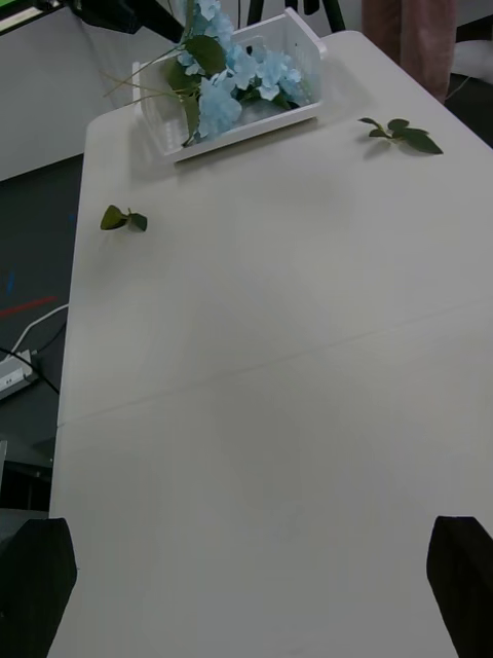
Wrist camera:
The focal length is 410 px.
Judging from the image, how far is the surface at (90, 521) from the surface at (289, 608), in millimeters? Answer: 230
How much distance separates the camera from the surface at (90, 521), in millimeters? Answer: 445
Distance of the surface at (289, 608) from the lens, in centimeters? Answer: 35.8
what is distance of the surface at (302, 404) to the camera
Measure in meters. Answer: 0.465
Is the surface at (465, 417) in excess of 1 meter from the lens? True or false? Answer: false
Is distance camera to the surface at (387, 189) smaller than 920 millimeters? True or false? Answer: true
